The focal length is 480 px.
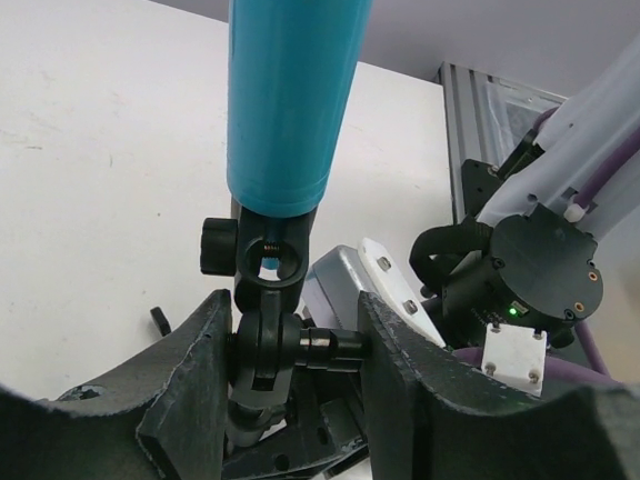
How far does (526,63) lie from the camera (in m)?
0.701

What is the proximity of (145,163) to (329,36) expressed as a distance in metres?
0.394

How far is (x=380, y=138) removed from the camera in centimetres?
56.3

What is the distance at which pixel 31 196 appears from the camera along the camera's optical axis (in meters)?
0.402

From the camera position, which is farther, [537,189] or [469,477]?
[537,189]

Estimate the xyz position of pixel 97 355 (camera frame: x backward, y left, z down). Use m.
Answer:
(-0.341, 0.164, 0.084)

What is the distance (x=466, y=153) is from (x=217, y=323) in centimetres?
53.5

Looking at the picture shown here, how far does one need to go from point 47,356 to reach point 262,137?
30.1cm

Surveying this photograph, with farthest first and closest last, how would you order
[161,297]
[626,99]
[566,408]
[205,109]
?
[205,109] > [161,297] > [626,99] > [566,408]

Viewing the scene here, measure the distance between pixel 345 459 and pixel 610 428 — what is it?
0.753 ft

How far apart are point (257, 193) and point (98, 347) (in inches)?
10.88

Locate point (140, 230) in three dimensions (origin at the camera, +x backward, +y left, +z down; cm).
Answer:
(-41.0, 15.8, -0.8)

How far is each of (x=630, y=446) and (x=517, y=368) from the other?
0.177 m

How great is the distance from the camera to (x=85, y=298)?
36.3 centimetres

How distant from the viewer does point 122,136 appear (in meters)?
0.466

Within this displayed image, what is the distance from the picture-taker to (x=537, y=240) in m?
0.235

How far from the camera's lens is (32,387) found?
1.040ft

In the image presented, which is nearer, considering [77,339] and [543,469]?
[543,469]

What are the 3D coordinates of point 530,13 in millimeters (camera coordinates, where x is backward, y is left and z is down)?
(-641, -282, -304)

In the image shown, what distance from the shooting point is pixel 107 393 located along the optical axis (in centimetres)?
7.0

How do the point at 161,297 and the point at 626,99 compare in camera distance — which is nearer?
the point at 626,99

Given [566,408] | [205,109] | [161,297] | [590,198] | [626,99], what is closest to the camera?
[566,408]

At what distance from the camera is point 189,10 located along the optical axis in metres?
0.666
